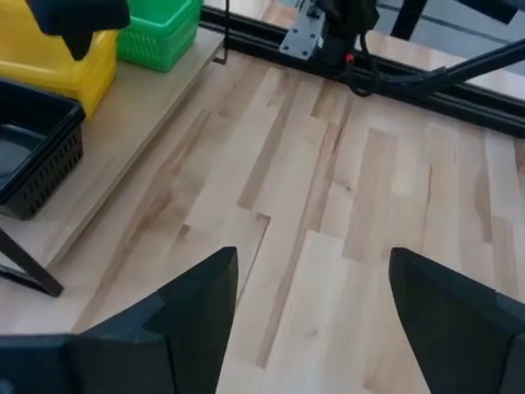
What lateral offset separates the black basket at (7, 142) from the gripper's fingertips?
=> Left by 29.3 centimeters.
What horizontal-and-vertical displacement aligns the gripper with the green basket at (156, 38)?
=> Left by 16.3 centimeters and up by 9.4 centimeters.
Quick check: fingertips to the green basket at (156, 38), along the approach axis, how far?
=> 36.6 centimeters.
What is the remaining forward travel for the fingers to reach the black basket at (7, 142)?
=> 25.9 centimeters.
